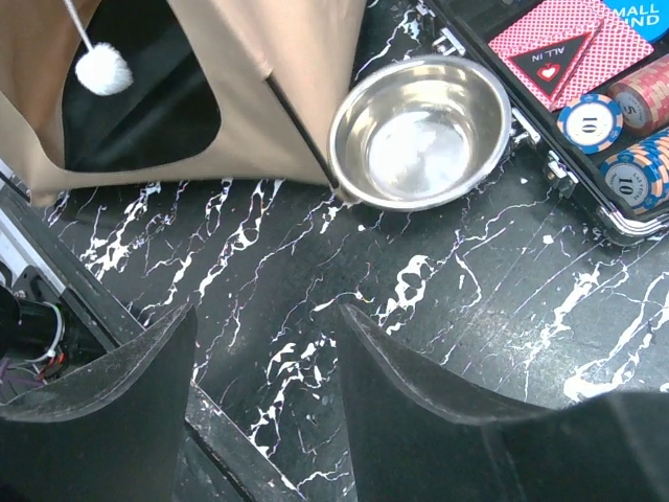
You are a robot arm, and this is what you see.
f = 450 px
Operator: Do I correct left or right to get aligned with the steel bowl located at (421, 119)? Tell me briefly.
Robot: Right!
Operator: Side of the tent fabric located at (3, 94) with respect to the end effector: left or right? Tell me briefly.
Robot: It's left for the tent fabric.
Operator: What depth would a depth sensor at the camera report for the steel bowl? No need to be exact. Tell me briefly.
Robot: I'd say 15 inches.
